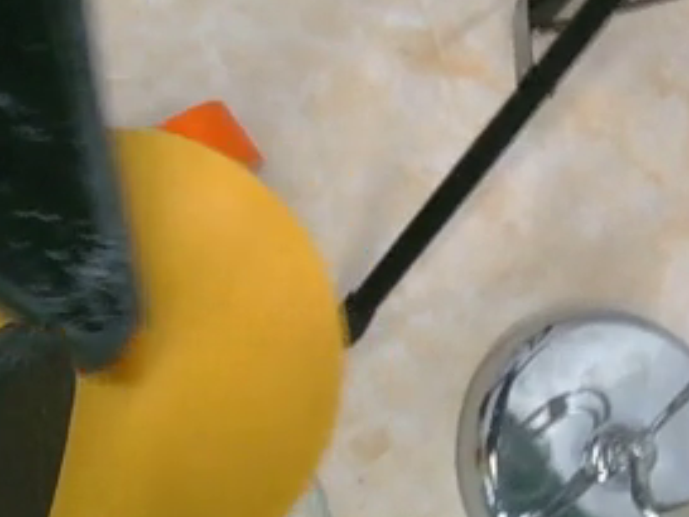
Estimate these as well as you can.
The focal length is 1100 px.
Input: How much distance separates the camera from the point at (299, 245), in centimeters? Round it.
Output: Depth: 19 centimeters.
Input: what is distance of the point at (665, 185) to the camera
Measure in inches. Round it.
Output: That's 23 inches.
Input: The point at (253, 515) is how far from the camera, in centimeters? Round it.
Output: Roughly 18 centimeters from the viewpoint.
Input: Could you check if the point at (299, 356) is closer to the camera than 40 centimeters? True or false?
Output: True.
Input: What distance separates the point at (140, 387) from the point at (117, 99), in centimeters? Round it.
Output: Around 36 centimeters.
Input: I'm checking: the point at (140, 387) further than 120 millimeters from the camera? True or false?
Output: True.
